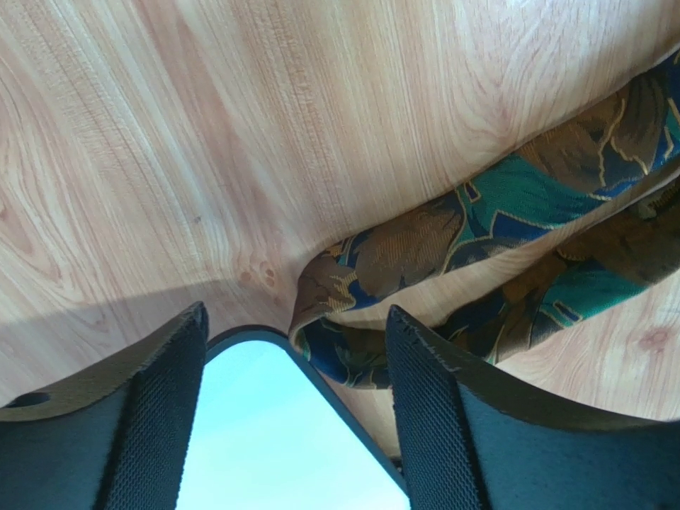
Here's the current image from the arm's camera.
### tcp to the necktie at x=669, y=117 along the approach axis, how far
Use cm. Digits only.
3.1

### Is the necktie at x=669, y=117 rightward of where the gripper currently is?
yes

